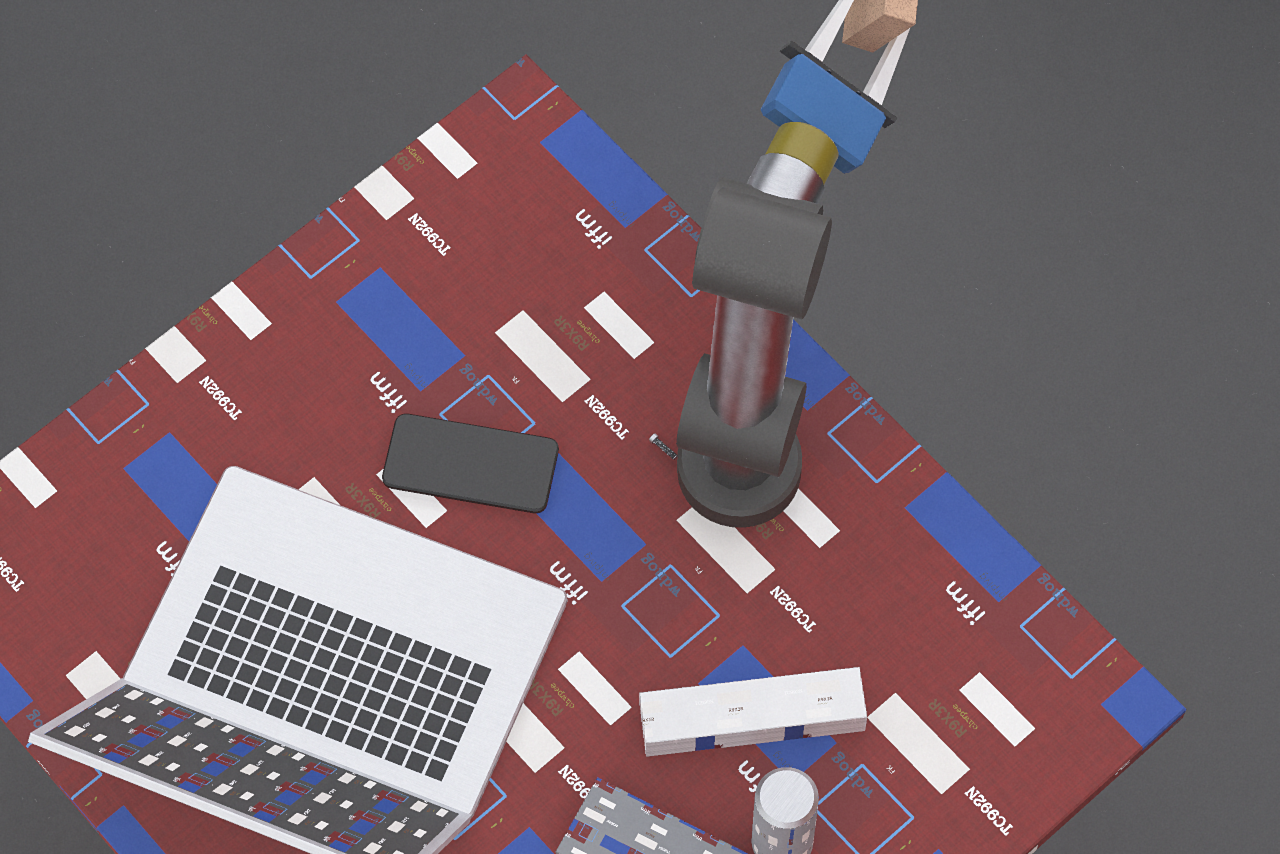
Query: If I'm looking through this camera, how far away is the can at (784, 813) (m)?
Result: 2.8 m
Query: In this image, is the box at (753, 711) over 5 m away from the camera? (Y/N)
Result: N
Query: How much distance separates the camera from the phone at (470, 463) (m)?
Result: 3.1 m
Query: Find the depth of the laptop at (320, 676). [m]
Result: 3.0 m
Query: i need the depth for point (137, 743)
[m]
Result: 2.8 m
Query: How far away does point (279, 636) sit from the point where this was shot (m)?
Result: 3.0 m
Query: How far from the camera would you say point (554, 439) is (m)?
Result: 3.1 m
